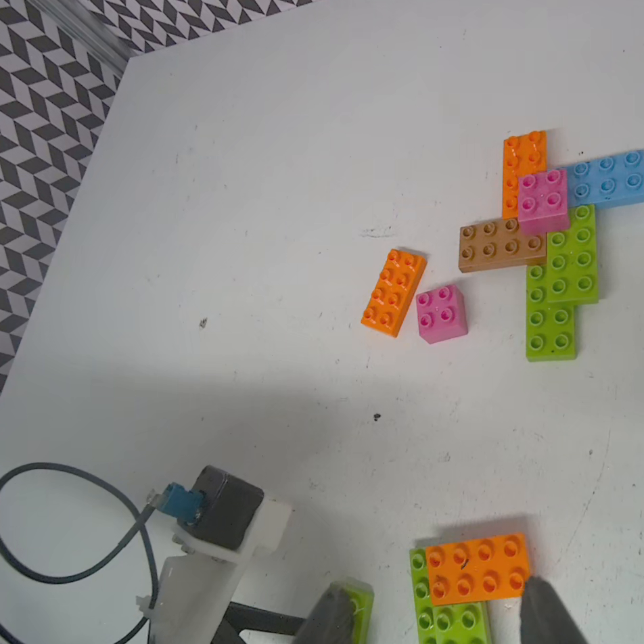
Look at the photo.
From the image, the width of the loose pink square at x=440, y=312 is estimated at 3.3 cm.
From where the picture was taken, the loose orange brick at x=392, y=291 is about 34.5 cm away.
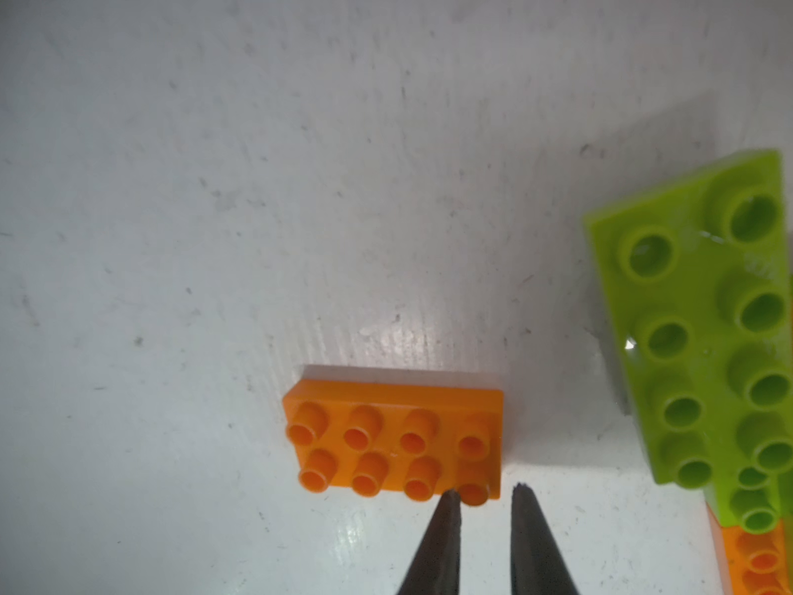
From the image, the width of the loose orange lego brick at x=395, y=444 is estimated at 3.2 cm.
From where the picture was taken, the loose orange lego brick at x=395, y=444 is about 9.9 cm away.
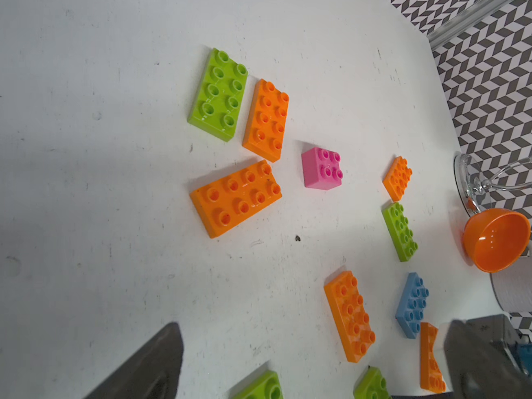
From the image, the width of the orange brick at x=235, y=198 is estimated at 3.2 cm.
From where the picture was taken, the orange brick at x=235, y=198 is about 19.2 cm away.
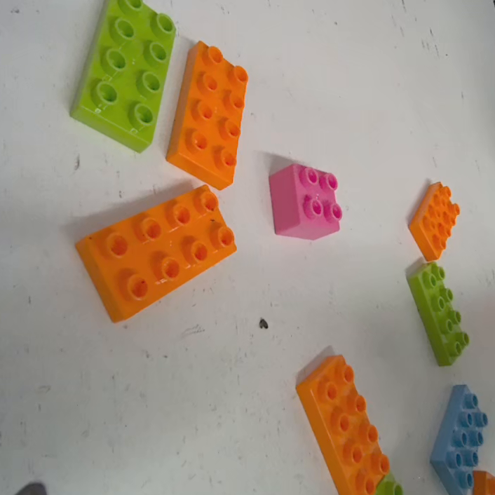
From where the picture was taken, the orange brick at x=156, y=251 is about 18.7 cm away.
